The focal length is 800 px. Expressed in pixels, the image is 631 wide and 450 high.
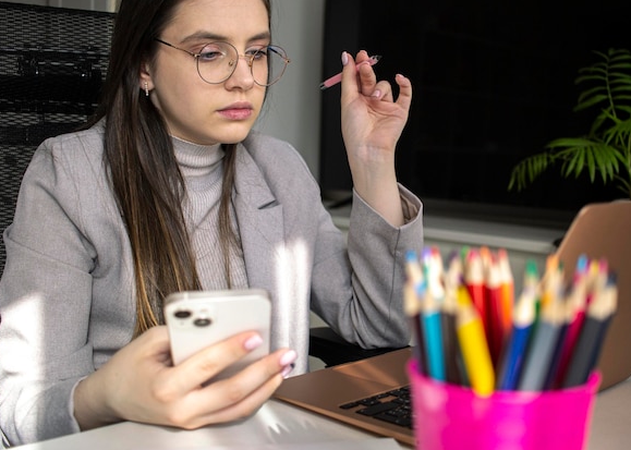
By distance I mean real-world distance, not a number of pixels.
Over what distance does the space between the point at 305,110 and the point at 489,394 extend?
2.87 metres

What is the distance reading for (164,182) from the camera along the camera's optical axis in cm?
118

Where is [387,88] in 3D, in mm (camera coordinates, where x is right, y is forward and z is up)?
(117, 1300, 221)

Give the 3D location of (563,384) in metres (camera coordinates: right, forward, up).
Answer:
(0.13, 0.41, -0.08)

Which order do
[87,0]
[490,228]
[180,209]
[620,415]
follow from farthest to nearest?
[87,0], [490,228], [180,209], [620,415]

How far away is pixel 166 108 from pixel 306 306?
38 cm

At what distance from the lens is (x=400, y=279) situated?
1.23 meters

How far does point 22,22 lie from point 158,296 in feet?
1.63

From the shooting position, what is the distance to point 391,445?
0.66m

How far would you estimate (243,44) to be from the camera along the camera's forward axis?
1.17 meters

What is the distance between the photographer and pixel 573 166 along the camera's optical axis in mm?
2370

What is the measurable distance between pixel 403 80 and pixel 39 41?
58 cm

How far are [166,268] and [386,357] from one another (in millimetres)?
352

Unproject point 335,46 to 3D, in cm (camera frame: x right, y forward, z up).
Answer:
(8, 309, 69)

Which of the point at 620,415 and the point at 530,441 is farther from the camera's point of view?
the point at 620,415

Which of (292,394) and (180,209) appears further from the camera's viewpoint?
(180,209)

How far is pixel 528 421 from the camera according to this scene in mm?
408

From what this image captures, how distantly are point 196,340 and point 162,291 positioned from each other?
0.51 m

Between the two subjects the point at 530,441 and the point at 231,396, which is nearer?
the point at 530,441

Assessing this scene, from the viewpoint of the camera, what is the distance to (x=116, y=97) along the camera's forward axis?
121 centimetres

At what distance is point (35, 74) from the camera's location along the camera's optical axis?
1.27 meters

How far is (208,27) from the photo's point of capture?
1.15 meters

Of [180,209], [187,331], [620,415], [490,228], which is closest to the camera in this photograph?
[187,331]
